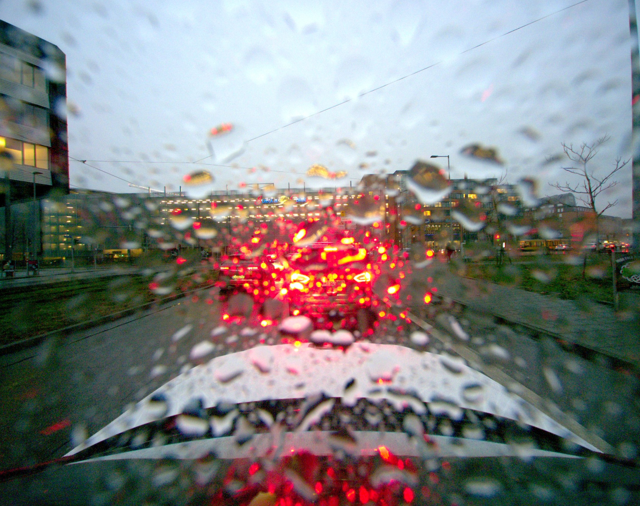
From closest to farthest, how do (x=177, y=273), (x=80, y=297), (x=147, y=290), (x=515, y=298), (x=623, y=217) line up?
(x=623, y=217) < (x=515, y=298) < (x=80, y=297) < (x=147, y=290) < (x=177, y=273)

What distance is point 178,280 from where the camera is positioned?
1326 centimetres

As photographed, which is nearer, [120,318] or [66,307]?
[120,318]

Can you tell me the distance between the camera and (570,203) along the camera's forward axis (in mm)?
8911

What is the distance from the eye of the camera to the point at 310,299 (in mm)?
4711

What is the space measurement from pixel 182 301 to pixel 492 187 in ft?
57.5

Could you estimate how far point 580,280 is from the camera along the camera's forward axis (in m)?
8.39

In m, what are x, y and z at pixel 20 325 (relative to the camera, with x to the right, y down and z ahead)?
(-6.24, 1.49, 4.90)

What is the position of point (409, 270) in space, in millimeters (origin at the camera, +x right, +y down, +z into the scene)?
(5629, 1232, 15857)

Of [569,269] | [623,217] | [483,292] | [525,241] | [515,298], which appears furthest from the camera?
[525,241]

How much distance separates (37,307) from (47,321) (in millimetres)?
2540

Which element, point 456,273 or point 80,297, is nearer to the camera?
point 80,297

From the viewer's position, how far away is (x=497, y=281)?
9.30 meters

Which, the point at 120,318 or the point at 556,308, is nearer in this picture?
the point at 556,308

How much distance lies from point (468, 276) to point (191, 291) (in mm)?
11995

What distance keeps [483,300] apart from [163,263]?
2140 inches

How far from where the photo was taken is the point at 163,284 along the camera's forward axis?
11.9 m

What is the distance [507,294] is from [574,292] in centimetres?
168

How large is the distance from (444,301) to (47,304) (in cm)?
1215

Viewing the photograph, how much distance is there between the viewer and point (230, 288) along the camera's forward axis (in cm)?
980

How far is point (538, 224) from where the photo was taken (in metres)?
32.2

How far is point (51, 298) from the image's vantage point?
28.9 feet

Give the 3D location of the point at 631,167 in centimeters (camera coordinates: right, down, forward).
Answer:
(642, -172, 499)
